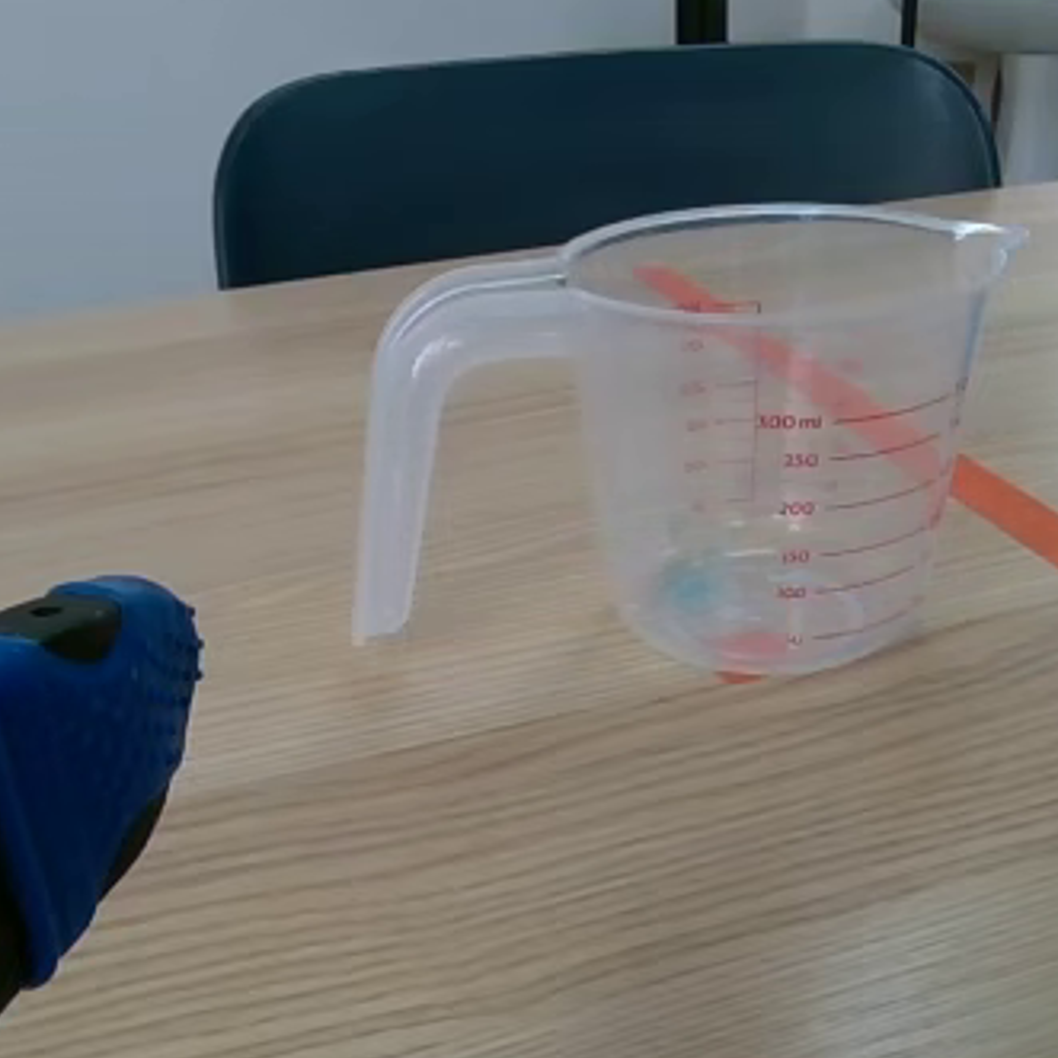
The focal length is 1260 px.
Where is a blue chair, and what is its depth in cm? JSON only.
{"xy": [560, 155], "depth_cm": 69.6}
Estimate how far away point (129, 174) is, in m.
1.451
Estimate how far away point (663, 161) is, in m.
0.704
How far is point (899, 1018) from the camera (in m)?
0.200
